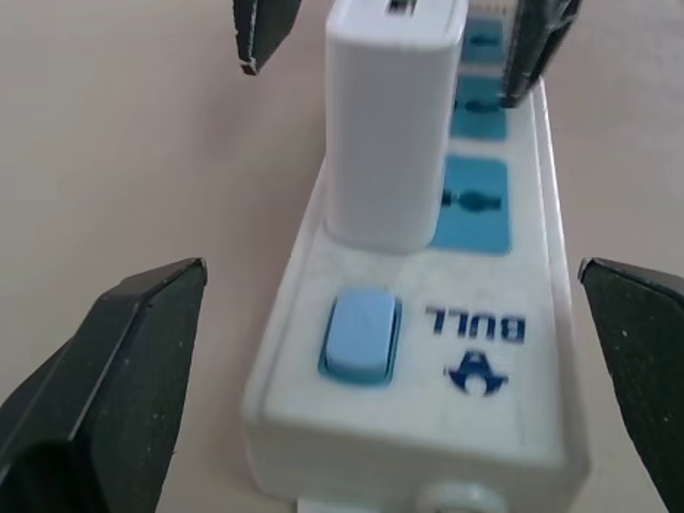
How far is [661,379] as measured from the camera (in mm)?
80

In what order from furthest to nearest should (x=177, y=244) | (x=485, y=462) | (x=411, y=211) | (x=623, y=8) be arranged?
(x=623, y=8), (x=177, y=244), (x=411, y=211), (x=485, y=462)

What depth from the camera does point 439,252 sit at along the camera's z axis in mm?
124

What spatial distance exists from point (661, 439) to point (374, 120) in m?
0.068

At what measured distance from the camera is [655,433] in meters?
0.082

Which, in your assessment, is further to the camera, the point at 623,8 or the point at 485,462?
the point at 623,8

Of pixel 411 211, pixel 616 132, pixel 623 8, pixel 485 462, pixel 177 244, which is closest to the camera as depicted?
pixel 485 462

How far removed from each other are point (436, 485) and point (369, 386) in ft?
0.068

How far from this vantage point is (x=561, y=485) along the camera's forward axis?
0.309 ft

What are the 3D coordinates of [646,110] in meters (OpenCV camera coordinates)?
(0.117, -0.056, 0.219)

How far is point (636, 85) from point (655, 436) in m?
0.192

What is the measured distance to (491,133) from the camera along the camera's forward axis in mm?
150

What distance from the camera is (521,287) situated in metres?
0.117

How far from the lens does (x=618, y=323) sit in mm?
92

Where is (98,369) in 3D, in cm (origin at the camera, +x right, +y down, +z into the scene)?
(-2.8, 1.3, 6.6)

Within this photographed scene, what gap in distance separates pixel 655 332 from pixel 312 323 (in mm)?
59

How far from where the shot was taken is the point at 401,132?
10.7cm

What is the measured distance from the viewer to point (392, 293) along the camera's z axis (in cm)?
11.7

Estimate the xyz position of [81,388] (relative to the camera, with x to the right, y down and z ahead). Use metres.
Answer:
(-0.029, 0.014, 0.063)

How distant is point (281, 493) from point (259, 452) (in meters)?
0.016

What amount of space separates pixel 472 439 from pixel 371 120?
5.8 cm

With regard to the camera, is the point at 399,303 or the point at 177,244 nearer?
the point at 399,303

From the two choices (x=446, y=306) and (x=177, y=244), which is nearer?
(x=446, y=306)
